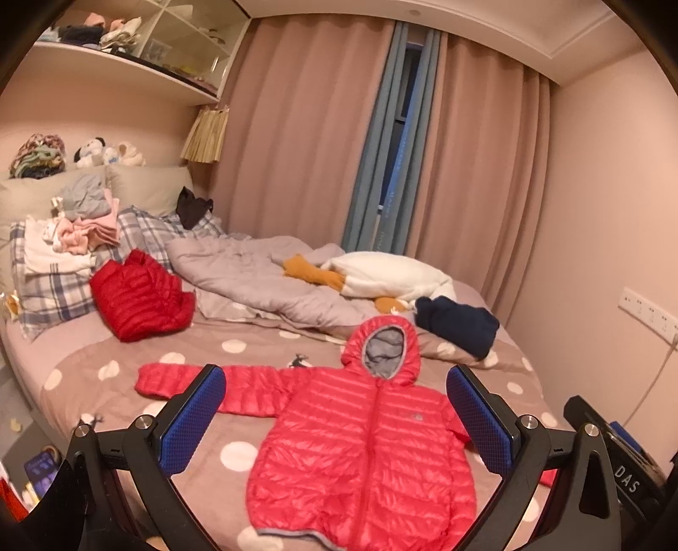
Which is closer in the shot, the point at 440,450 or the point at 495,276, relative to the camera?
the point at 440,450

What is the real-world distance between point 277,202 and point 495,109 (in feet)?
4.936

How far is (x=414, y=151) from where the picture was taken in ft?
4.210

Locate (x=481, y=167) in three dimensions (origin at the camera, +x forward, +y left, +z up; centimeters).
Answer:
(123.1, -83.3, 71.9)

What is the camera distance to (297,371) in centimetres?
57.8

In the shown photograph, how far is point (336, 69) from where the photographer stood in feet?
3.871

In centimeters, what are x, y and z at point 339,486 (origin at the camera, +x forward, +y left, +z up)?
(31.0, -0.2, -29.2)

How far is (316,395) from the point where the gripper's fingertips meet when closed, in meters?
0.422

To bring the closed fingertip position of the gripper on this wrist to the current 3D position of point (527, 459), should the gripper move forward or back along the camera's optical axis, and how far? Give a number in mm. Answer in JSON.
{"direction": "back", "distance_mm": 83}

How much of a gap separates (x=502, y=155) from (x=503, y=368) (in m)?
1.230

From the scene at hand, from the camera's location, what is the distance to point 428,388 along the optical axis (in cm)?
60.1

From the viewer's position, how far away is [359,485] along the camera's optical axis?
11.90 inches

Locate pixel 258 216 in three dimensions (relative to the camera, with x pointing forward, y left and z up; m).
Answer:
(1.556, 0.508, 0.472)

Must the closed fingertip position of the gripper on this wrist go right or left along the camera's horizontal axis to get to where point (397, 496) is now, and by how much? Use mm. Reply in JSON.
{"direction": "right", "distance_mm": 94}

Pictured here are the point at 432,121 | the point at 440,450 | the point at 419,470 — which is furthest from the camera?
the point at 432,121

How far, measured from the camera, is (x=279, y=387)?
51.2 centimetres

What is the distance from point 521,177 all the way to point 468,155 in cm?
38.6

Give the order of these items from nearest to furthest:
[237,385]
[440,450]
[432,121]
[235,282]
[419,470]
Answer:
[419,470], [440,450], [237,385], [235,282], [432,121]

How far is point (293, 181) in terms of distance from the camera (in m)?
1.460

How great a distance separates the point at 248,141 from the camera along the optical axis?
4.584ft

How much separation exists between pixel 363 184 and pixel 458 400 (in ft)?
4.751

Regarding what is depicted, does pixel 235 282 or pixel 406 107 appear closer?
pixel 235 282

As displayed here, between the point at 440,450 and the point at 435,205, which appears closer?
the point at 440,450

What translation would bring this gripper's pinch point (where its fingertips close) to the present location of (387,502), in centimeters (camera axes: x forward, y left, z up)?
(16.4, -7.4, -28.6)

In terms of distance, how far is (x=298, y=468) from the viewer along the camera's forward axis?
343 mm

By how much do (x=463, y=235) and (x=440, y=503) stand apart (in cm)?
139.0

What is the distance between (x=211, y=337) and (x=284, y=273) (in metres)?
0.508
